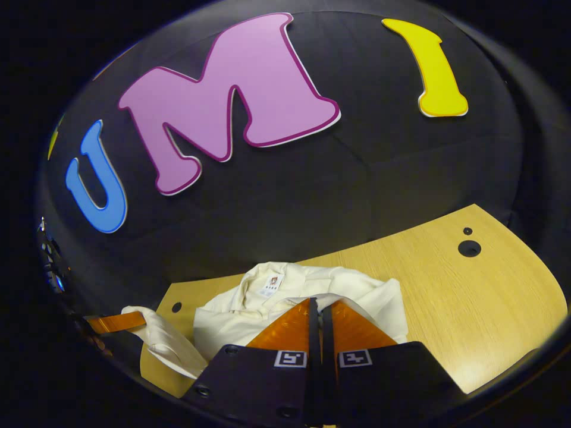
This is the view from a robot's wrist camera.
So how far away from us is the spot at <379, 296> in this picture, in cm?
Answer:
26.2 centimetres
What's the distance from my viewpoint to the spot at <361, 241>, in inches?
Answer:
16.9 inches
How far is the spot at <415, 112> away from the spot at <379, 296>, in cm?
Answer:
37.0 centimetres
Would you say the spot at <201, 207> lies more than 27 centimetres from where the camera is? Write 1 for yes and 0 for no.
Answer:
1
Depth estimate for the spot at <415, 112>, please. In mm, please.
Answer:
225 millimetres
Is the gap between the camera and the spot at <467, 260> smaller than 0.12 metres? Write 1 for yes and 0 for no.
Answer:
0
